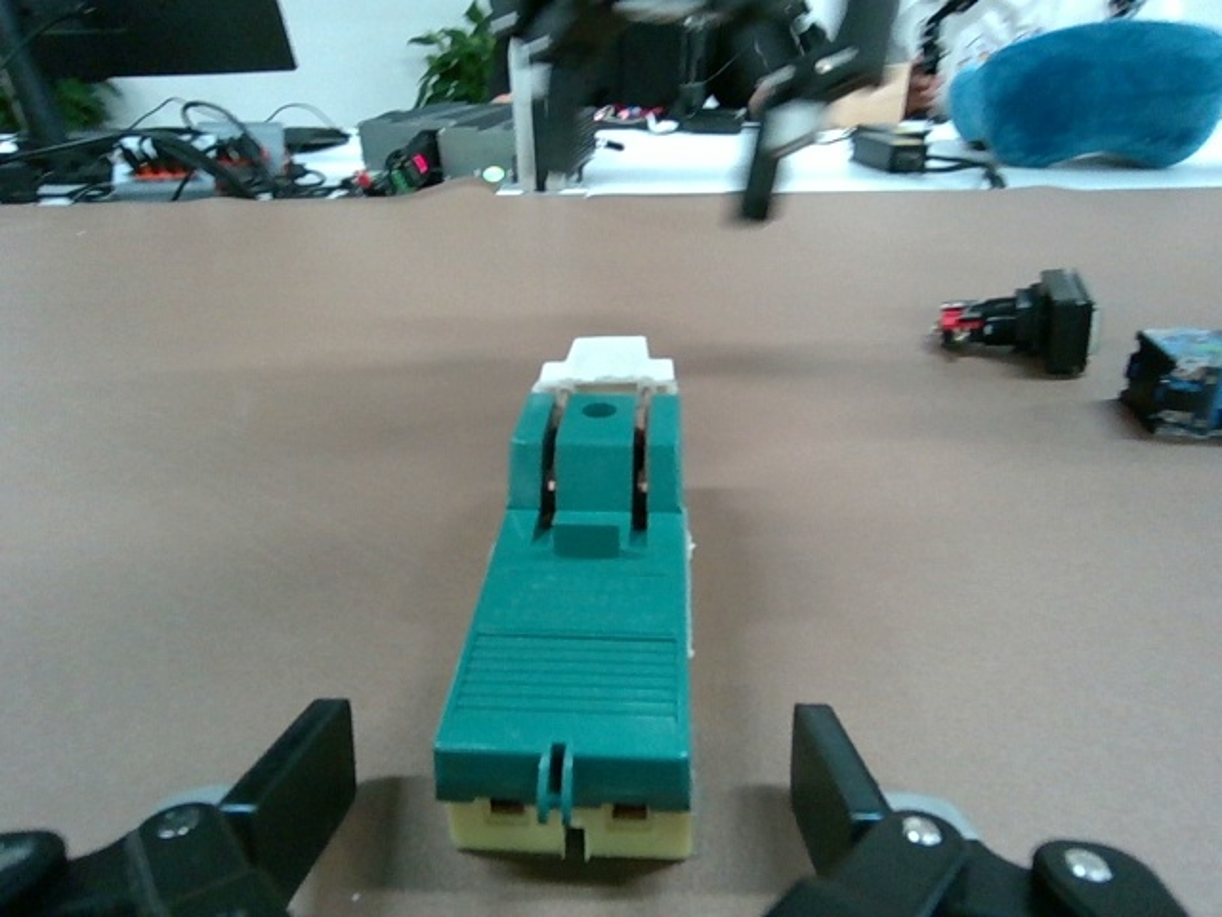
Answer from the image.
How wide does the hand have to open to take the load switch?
about 4.3 cm

